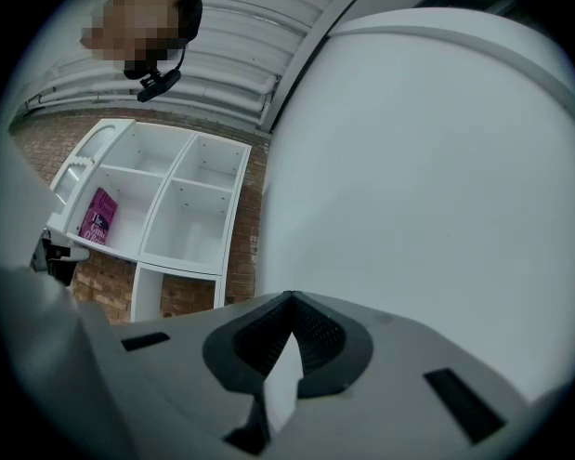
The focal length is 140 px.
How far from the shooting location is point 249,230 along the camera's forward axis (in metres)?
0.900

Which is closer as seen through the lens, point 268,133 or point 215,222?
point 215,222

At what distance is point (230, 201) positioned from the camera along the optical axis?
55.7 cm

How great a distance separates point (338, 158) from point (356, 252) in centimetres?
24.1

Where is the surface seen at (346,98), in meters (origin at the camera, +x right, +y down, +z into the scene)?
(0.179, -0.407, 0.312)

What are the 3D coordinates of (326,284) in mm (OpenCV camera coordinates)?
(84, 120, 290)

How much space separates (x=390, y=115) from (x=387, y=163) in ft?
0.342

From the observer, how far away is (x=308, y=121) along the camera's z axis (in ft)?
1.762

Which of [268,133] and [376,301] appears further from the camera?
[268,133]

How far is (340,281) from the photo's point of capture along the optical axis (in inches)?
10.09

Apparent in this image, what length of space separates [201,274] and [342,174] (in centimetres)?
51.0

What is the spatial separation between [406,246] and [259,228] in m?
0.830

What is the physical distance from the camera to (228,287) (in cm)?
72.4

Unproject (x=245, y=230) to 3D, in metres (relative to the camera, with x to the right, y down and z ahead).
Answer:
(-0.270, 0.001, 0.890)

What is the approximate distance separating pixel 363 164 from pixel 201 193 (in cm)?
62.3

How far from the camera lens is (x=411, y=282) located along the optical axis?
0.470 feet

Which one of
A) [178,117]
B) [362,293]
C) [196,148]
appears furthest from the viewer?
[178,117]

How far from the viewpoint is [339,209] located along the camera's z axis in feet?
0.970

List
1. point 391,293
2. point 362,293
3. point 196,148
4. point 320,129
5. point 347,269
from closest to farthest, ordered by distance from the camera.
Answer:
point 391,293, point 362,293, point 347,269, point 320,129, point 196,148

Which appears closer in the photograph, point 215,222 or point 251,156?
point 215,222

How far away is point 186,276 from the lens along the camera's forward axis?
39.4 cm

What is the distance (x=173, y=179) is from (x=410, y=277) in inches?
29.58

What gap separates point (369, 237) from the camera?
8.61 inches
